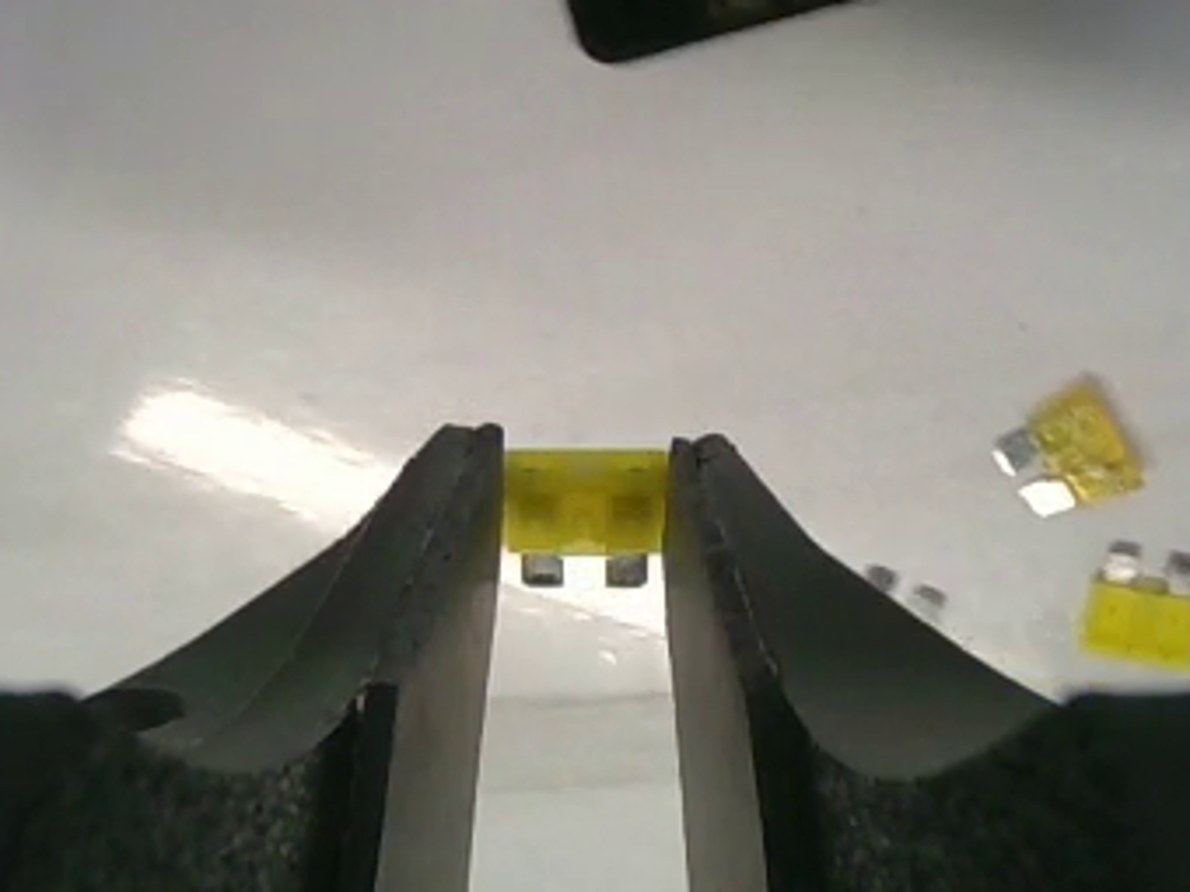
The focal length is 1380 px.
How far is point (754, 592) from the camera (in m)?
0.10
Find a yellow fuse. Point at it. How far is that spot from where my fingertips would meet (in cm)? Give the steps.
Where the fingertips would meet: pixel (556, 463), depth ≈ 14.9 cm
Yellow fuse: pixel (572, 498), depth ≈ 14.4 cm
Forward = object depth - fingertip depth = 14.4 - 14.9 = -0.5 cm
Right of the fingertips ≈ 0.2 cm
Down from the fingertips ≈ 0.3 cm
Straight-line distance = √(forward² + right² + down²) = √((-0.5)² + 0.2² + 0.3²) = 0.6 cm
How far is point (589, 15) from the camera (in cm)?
20.0
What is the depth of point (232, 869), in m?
0.05
